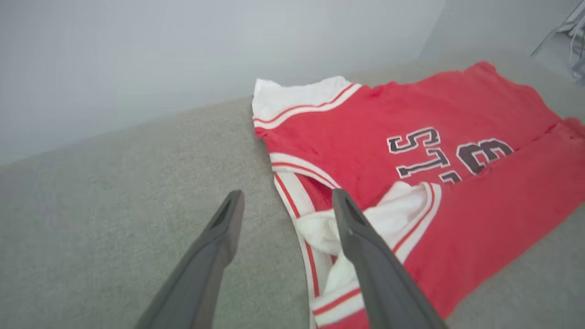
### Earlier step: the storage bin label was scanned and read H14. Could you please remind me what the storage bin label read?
The storage bin label read H14.

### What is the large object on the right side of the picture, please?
It is a red garment with white trim and lettering, which looks like a sports jersey.

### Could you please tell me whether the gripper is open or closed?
It is open.

### Looking at this photo, what's the depth of the jersey at column 411, row 114? Give it in mm. A rough figure will do. Answer in JSON.
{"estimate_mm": 299}

### Is the surface at column 140, row 289 less than 270 millimetres out from the lens? Answer in JSON.
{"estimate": true}

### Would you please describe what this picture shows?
Two dark gripper fingers reach in from the bottom toward a crumpled red and white garment lying on a grey-green surface, with a pale wall-like surface behind it.

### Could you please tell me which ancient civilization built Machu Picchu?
The Inca.

### Not the pixel distance, the real one: how far is the jersey at column 411, row 114 from the surface at column 150, row 167? Give it in mm. A rough figure will do. Answer in JSON.
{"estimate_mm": 326}

